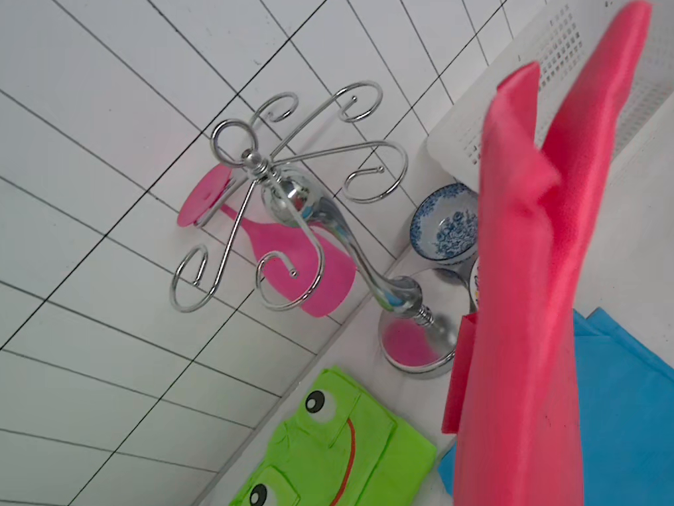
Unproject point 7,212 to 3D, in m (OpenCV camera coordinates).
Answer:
(-0.260, -0.027, 0.472)

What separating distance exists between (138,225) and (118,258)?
0.121ft

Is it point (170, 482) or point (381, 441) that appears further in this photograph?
point (170, 482)

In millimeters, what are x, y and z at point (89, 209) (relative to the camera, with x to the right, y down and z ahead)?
(-215, -34, 500)

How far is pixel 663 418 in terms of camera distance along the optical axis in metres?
0.345

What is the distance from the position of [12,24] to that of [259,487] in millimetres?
486

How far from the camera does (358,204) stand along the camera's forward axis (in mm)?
652

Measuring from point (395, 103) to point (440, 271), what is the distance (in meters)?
0.219

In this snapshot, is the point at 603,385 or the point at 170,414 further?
the point at 170,414

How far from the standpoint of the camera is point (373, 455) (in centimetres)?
52.2

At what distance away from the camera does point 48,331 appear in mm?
528

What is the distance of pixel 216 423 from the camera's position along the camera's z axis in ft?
2.186

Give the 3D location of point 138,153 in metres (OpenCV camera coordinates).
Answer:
(-0.173, -0.084, 0.500)

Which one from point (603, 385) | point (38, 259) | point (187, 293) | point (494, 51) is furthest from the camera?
point (494, 51)

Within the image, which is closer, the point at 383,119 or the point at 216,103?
the point at 216,103

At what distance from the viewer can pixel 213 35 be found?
0.499 m

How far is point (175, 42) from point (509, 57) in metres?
0.441

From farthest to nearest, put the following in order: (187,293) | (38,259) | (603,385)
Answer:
(187,293) → (38,259) → (603,385)

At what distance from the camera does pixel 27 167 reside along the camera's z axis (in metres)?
0.465

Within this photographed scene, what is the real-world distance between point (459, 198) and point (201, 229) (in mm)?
319

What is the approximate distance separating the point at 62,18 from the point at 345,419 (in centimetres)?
44.2

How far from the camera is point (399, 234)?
0.700 metres

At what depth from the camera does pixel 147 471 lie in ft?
2.120
